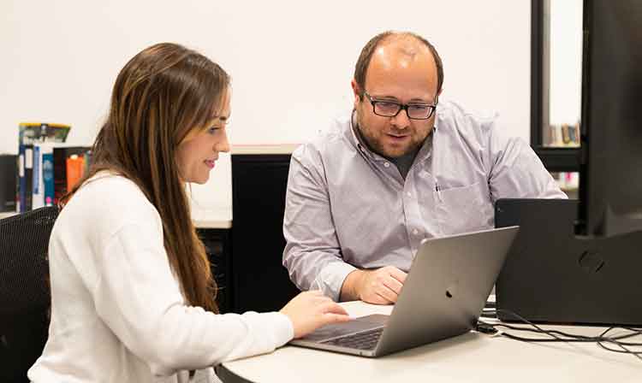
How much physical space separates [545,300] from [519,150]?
2.87 ft

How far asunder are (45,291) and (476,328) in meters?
0.85

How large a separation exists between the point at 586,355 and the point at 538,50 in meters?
2.15

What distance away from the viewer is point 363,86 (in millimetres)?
2264

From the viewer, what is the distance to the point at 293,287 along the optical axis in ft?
10.3

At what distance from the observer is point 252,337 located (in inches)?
52.4

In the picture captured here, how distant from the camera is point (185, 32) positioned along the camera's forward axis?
3.65m

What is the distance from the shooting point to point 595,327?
1.56 metres

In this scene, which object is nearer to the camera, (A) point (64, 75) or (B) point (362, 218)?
(B) point (362, 218)

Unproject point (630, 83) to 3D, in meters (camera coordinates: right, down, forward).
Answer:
(0.39, -0.14, 1.00)

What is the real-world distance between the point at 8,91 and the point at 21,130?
445 millimetres

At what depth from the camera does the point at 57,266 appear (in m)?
1.40

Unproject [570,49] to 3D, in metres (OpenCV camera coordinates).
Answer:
(1.04, -0.59, 3.30)

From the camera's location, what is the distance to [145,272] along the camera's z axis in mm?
1288

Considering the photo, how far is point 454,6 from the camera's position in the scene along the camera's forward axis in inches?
132

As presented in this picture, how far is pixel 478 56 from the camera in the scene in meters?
3.34

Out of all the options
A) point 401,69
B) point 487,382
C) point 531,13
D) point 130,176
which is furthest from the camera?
point 531,13

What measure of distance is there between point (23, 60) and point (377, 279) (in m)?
2.74

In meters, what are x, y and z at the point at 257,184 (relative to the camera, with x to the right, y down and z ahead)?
(-0.25, -0.03, 3.13)

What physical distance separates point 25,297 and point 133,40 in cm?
240

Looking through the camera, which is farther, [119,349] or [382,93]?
[382,93]

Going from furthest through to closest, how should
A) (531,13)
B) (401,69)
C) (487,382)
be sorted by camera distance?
(531,13)
(401,69)
(487,382)

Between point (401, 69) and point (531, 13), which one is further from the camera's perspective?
point (531, 13)
